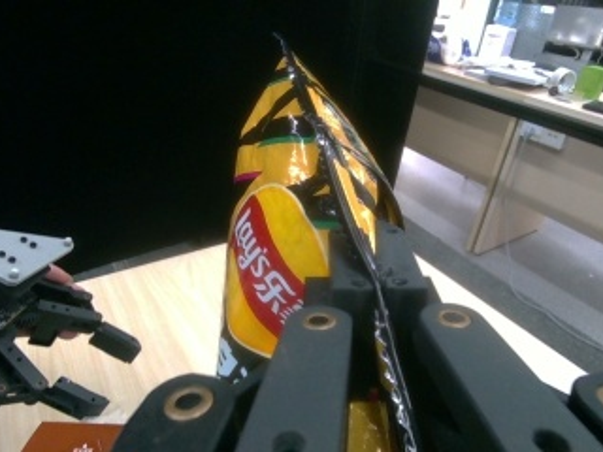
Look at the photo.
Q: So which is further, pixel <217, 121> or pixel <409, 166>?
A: pixel <409, 166>
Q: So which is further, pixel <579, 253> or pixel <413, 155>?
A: pixel <413, 155>
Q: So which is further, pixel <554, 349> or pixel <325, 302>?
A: pixel <554, 349>
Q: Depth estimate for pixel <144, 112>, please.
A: 1.04 m
